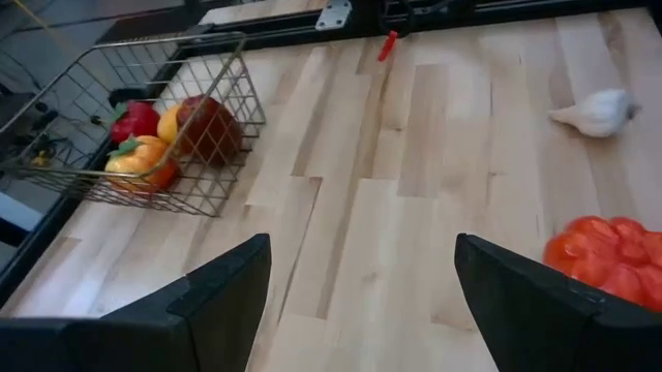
1. Does the tomato at [610, 257] fall short of being as far from the camera as the garlic bulb?
Yes
2. With two side-by-side cameras at this spot, which would have the smaller pixel offset between views: the tomato at [610, 257] or the garlic bulb?
The garlic bulb
3. If the gripper moved sideways into the garlic bulb, which side of the gripper, left or right, would trail behind the contact, as the camera sees it?
Left
4. Relative to the gripper in the camera image, which side does the garlic bulb leave unoccupied, left or right?
Left
5. Measuring in pixels up from the bottom edge of the photo, is the garlic bulb at a lesser height than the tomato at [610, 257]?
No
